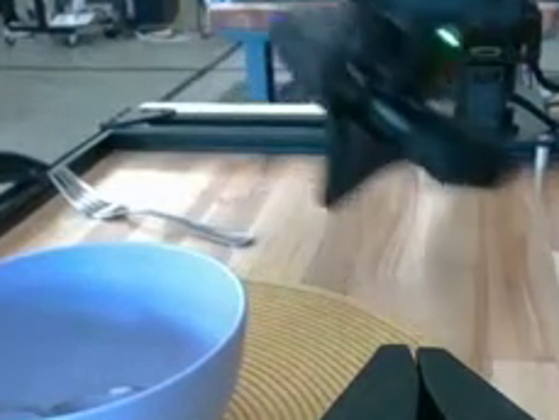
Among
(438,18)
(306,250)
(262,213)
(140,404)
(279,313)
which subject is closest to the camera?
(140,404)

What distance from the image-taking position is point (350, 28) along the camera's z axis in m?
0.445

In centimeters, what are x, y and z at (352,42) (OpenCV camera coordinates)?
(4.1, -9.1, 43.7)

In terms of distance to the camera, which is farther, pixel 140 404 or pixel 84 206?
pixel 84 206

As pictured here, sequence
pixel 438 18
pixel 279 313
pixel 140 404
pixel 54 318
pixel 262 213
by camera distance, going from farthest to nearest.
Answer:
pixel 262 213 → pixel 279 313 → pixel 54 318 → pixel 438 18 → pixel 140 404

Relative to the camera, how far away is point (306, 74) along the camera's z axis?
1.427 feet

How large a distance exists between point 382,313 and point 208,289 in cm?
14.7

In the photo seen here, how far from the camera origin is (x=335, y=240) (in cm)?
62.5

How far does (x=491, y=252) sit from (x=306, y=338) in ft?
0.599

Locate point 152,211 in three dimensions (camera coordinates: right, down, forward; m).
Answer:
(-0.108, 0.002, 0.697)

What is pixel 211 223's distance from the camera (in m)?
0.671

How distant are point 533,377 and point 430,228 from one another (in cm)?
22.3

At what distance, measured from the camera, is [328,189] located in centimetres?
51.3

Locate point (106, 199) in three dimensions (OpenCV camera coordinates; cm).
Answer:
(-15.5, -0.9, 73.6)

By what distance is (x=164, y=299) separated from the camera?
0.423 metres

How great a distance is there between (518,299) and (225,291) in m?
0.223

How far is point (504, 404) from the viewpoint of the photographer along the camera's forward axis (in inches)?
3.28

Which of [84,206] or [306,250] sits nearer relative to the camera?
[306,250]

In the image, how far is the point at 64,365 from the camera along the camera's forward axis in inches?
16.14

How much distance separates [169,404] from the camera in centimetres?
30.7

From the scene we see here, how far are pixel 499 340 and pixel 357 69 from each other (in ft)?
0.597

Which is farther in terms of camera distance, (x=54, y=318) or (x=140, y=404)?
(x=54, y=318)

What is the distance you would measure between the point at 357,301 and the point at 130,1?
507.8 cm
